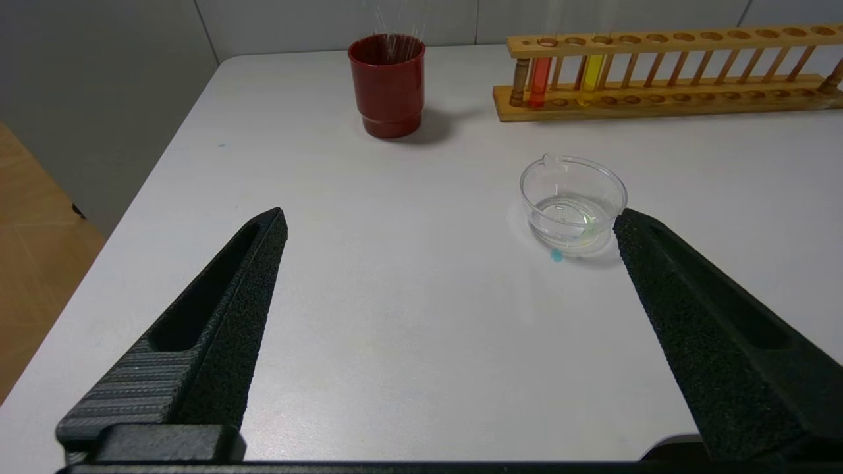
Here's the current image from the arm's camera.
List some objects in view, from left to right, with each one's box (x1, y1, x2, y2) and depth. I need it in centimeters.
dark red cup: [348, 34, 425, 138]; 42.2 cm
wooden test tube rack: [493, 24, 843, 122]; 56.3 cm
test tube: [529, 0, 565, 107]; 48.9 cm

